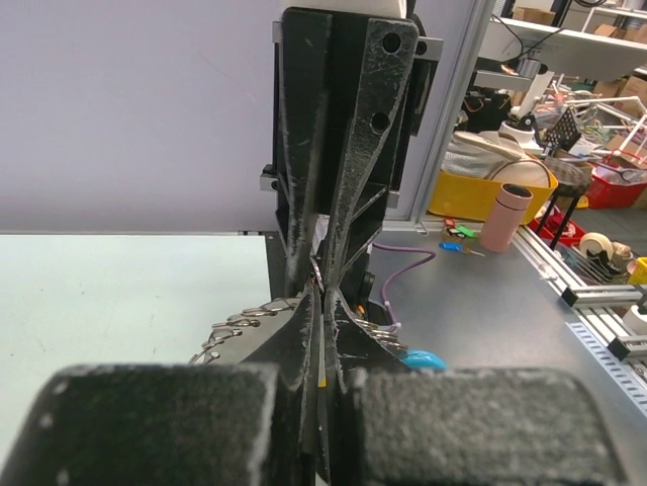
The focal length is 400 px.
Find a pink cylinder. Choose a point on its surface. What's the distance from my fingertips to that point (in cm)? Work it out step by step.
Where the fingertips would meet: pixel (322, 293), depth ≈ 14.9 cm
Pink cylinder: pixel (513, 197), depth ≈ 77.5 cm
Forward = object depth - fingertip depth = 77.5 - 14.9 = 62.6 cm
Right of the fingertips ≈ 36.9 cm
Down from the fingertips ≈ -11.2 cm
Total distance = √(forward² + right² + down²) = √(62.6² + 36.9² + (-11.2)²) = 73.5 cm
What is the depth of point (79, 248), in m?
0.673
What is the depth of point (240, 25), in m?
0.626
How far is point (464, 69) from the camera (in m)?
0.712
